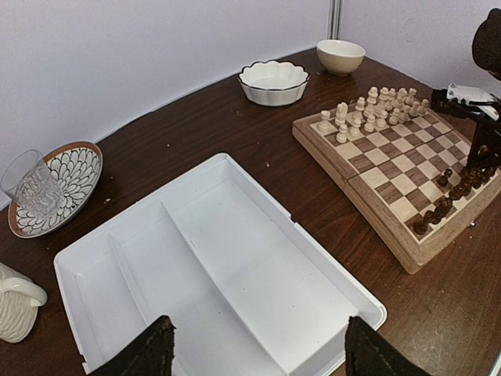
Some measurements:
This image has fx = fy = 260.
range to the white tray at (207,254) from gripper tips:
21.2 cm.
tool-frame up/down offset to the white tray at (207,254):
Down 9.7 cm.
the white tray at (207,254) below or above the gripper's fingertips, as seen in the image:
Above.
